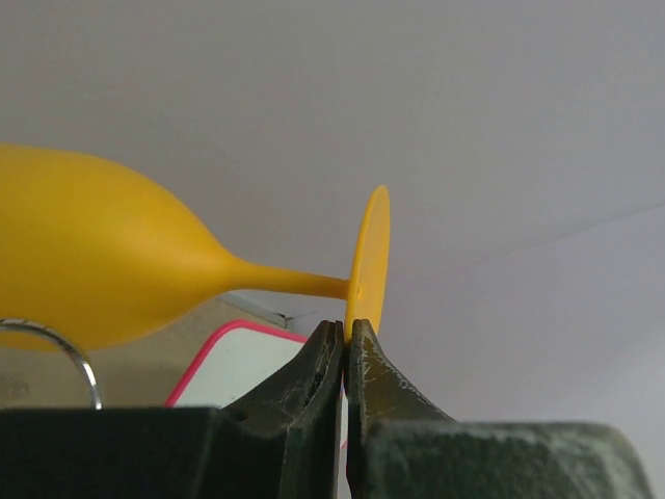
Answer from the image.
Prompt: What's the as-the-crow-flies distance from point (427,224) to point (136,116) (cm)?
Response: 42.2

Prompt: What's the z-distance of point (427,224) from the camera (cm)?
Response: 68.5

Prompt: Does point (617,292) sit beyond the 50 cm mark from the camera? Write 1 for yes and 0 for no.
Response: 1

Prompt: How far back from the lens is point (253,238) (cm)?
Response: 66.1

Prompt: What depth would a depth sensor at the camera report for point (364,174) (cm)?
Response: 55.4

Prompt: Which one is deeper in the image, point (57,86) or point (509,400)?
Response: point (509,400)

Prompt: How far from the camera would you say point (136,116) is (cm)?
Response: 44.2

